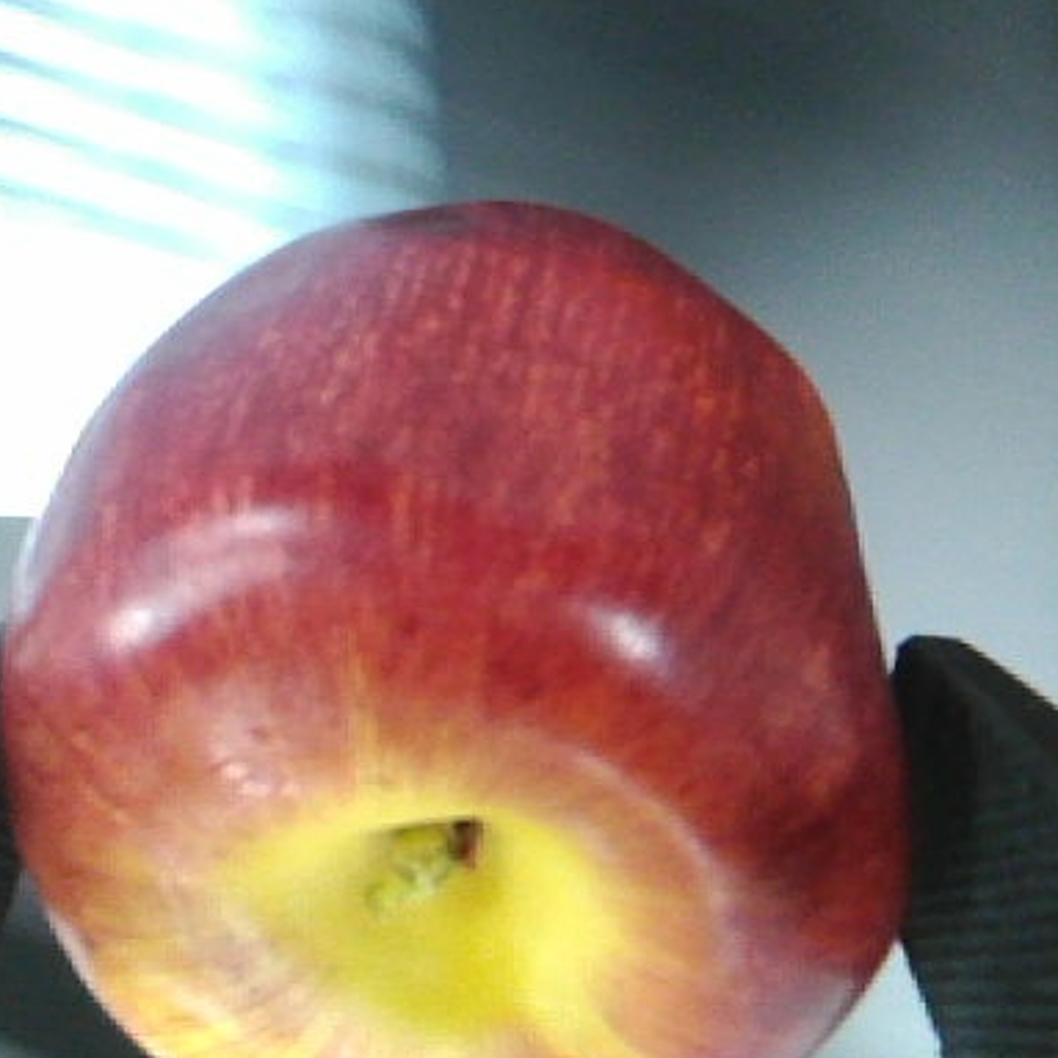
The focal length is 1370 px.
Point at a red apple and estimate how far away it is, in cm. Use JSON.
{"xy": [470, 487], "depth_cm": 9.6}
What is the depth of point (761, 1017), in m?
0.103
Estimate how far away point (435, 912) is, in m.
0.107
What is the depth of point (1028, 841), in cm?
9.6
